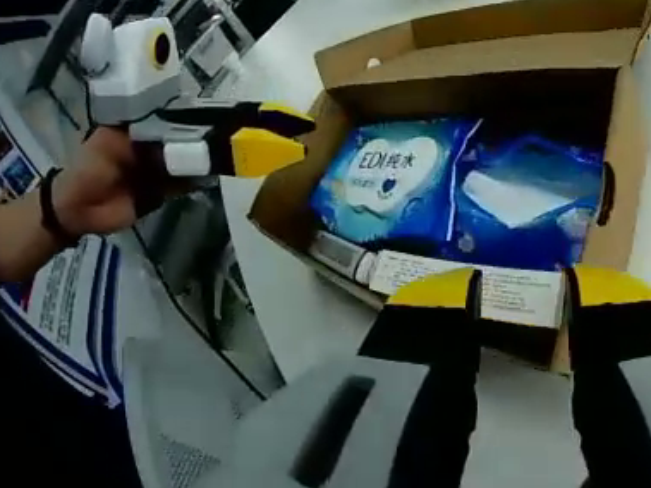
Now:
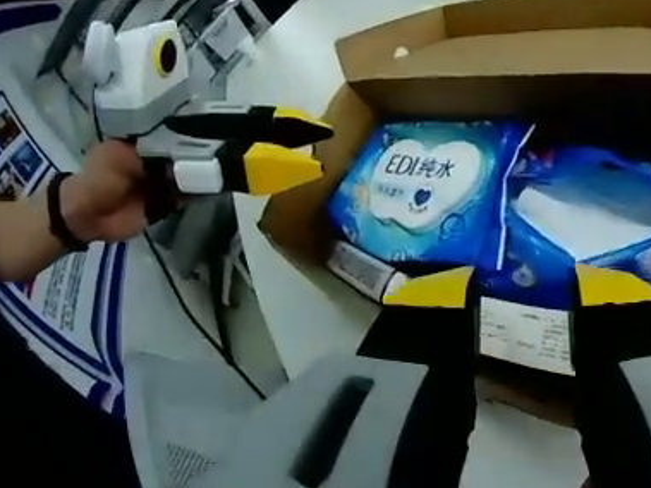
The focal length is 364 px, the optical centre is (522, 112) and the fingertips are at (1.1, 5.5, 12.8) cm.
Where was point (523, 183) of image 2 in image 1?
[470, 167]
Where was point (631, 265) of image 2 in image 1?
[555, 230]
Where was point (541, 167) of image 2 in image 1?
[486, 154]
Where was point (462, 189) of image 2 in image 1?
[422, 177]
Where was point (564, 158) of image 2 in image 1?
[506, 146]
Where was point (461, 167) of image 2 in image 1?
[421, 158]
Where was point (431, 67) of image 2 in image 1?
[399, 73]
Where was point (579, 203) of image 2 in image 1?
[516, 182]
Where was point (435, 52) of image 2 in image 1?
[404, 61]
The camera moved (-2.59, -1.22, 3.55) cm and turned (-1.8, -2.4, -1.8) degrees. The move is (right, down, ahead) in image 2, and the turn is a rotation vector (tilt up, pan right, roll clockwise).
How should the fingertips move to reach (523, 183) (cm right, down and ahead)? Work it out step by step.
Same point in image 1: (470, 167)
Lens distortion: small
With the camera's turn undone = (470, 167) rotated by (1.8, 2.4, 1.8) degrees = (484, 154)
Disparity in x = 484 - 523 = -39 px
Pixels from centre = 484 - 522 = -38 px
Depth = (focal length × move right - pixels from centre × move ahead) / disparity = (364 × (-2.59) - (-38) × 3.55) / (-39) = (-942.76 - (-134.9)) / (-39) = -807.86 / (-39) = 20.7 cm
Right of the camera = (x - centre x) × depth / focal length = (523 - 522) × 20.7 / 364 = 0.1 cm
Down from the camera = (y - centre y) × depth / focal length = (183 - 112) × 20.7 / 364 = 4.0 cm
Offset = (right, down, depth) - fingertips = (0.1, 4.0, 20.7) - (1.1, 5.5, 12.8) = (-1.0, -1.5, 7.9) cm
Would closing now pinch that exact spot? no
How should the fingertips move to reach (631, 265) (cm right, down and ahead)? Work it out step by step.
Same point in image 1: (555, 230)
Lens distortion: too large to triangulate
Depth ≈ 14.3 cm
Right of the camera ≈ 4.7 cm
Down from the camera ≈ 6.7 cm
Offset = (right, down, depth) - fingertips = (4.7, 6.7, 14.3) - (1.1, 5.5, 12.8) = (3.6, 1.2, 1.5) cm
Would closing now pinch that exact spot? no
